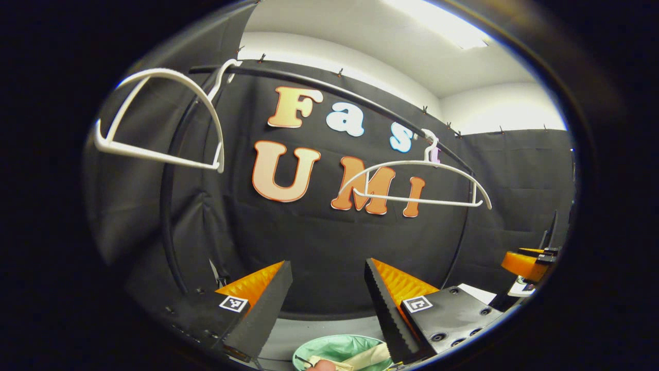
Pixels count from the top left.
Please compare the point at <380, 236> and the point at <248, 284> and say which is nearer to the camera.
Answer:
It's the point at <248, 284>.
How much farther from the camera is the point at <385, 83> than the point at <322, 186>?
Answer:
0.54 metres farther.
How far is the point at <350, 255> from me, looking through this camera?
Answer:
About 0.82 metres from the camera.
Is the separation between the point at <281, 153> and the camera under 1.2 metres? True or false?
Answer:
true
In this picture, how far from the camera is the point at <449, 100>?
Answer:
Maybe 1.61 metres.
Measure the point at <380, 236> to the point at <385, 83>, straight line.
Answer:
approx 1.66 metres
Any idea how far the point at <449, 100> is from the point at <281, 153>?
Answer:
Best guess: 2.55 metres.
